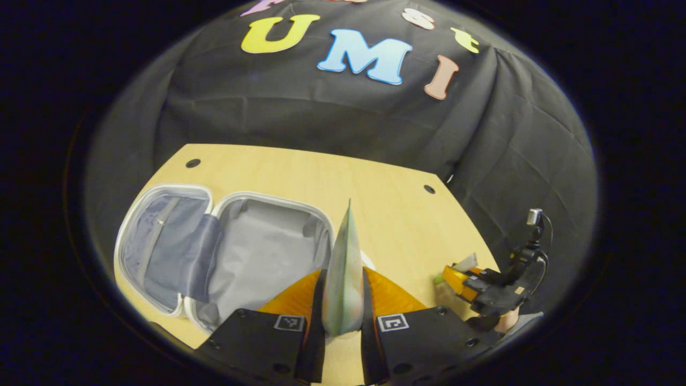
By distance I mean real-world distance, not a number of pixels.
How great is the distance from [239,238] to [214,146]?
0.531m

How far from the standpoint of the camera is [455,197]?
2.752ft

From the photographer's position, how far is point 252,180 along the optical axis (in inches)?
17.72

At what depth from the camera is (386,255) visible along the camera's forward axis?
36.5 centimetres

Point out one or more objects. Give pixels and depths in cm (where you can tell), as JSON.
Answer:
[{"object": "small white suitcase", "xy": [177, 310]}, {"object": "pale green tube", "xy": [345, 241]}, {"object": "wooden table", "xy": [374, 182], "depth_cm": 60.4}]

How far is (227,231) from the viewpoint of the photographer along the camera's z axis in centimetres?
28.6

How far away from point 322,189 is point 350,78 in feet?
1.990

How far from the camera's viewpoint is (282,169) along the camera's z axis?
532 millimetres

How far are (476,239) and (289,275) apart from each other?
2.126 ft

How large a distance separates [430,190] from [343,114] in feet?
1.845

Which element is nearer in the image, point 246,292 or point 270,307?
point 270,307

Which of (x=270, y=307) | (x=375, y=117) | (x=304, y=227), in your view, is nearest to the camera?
(x=270, y=307)

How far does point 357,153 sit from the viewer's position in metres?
0.871

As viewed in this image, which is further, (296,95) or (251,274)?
(296,95)

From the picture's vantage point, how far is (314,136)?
78.8 centimetres

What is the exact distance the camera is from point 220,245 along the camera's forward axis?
0.826 feet

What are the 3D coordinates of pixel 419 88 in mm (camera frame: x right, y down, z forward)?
(392, -627, 646)

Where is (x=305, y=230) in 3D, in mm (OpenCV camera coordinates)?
(-78, 82, 346)
